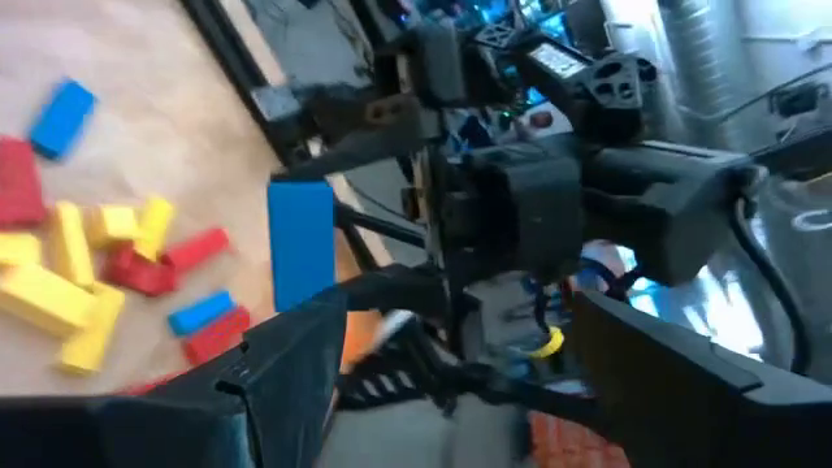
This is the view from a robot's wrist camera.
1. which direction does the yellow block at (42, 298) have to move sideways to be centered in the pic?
right
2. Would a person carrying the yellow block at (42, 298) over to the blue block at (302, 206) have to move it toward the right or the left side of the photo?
right
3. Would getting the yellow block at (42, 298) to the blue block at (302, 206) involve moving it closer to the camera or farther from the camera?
closer
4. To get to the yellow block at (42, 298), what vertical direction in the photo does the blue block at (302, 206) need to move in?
down
